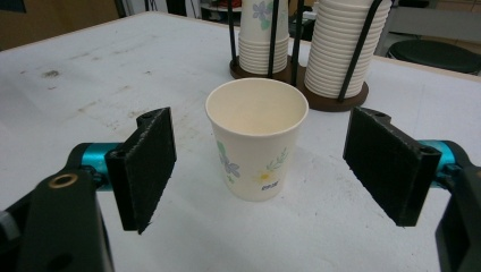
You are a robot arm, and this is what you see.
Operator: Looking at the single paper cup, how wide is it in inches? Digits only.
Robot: 2.3
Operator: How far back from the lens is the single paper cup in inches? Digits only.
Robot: 5.8
